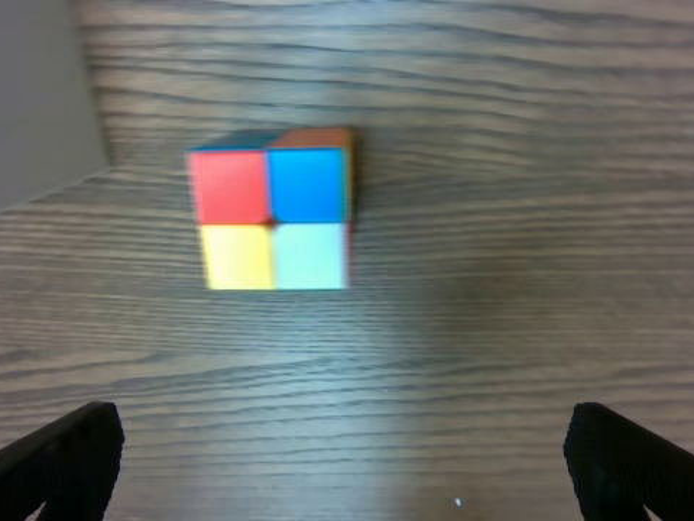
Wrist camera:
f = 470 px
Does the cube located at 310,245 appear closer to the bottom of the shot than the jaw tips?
no
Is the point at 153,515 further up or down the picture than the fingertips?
down
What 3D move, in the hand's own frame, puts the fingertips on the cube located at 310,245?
left: 0.9 cm, up: 1.0 cm and forward: 7.4 cm
